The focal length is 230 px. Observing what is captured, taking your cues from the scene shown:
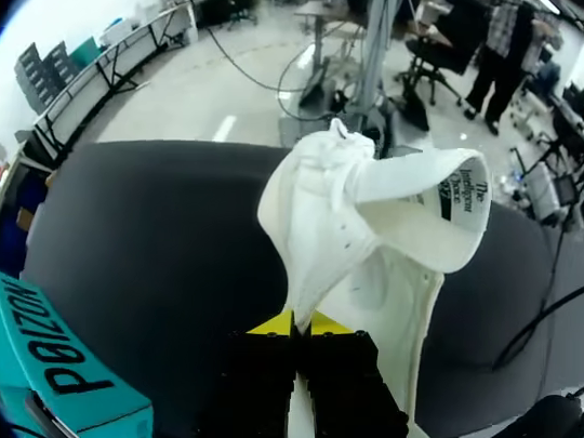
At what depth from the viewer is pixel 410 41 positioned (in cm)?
130.5

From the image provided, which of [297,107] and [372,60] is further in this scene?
[297,107]

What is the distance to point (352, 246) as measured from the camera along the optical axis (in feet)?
0.342

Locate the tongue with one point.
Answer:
[432, 189]

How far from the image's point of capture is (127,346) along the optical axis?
21.1 centimetres

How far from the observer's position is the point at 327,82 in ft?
3.547

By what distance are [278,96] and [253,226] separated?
164.5 centimetres

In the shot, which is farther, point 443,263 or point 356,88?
point 356,88

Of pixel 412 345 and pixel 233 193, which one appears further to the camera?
pixel 233 193

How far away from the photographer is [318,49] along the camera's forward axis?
1025mm

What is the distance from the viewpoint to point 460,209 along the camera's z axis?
108 millimetres

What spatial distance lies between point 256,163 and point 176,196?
128 millimetres

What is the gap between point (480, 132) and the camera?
140.7 cm

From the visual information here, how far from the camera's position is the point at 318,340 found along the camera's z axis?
85 mm

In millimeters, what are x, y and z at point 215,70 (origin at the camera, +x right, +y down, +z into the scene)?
(-803, -1528, 1907)

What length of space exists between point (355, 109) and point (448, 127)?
1.082m

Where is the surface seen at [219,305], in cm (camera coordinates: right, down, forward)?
(-8.3, 9.7, 23.7)

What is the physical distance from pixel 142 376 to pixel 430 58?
7.083 feet
